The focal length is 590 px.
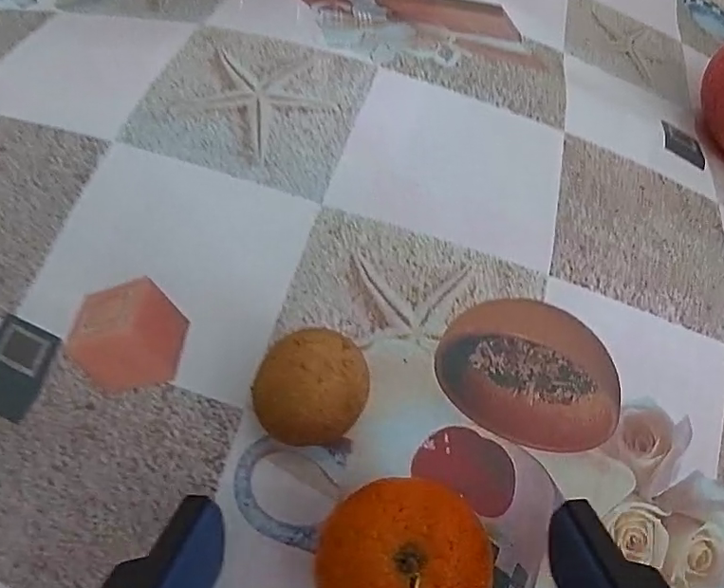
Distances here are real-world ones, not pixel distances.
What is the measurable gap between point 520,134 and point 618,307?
0.225 feet

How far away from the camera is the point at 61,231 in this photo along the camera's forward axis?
0.490 feet

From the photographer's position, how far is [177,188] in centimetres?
16.1

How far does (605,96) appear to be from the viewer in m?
0.215

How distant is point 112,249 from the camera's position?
0.150 meters

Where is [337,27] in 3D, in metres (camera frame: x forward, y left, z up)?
(0.205, 0.010, 0.102)

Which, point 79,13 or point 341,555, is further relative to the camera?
point 79,13

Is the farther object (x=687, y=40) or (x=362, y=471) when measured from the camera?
(x=687, y=40)

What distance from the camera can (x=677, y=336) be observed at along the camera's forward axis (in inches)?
6.39

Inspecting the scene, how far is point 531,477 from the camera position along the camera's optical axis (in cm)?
13.9

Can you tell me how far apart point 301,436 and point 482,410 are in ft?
0.165

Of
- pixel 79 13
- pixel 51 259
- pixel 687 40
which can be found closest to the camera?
pixel 51 259

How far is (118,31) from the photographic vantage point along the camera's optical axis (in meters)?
0.191

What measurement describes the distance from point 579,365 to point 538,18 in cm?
17.1

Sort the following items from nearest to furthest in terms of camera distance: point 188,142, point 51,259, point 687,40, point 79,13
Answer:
1. point 51,259
2. point 188,142
3. point 79,13
4. point 687,40

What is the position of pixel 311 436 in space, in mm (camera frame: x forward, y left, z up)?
(120, 11, -30)

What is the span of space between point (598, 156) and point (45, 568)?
0.211 m

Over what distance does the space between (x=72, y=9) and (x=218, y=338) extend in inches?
6.39

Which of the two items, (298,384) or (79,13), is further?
(79,13)

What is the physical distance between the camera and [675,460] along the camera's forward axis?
146 mm

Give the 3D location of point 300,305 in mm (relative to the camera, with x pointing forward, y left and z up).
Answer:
(151, 16, -3)

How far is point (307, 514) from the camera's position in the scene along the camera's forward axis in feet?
0.420

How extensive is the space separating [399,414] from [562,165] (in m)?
0.104
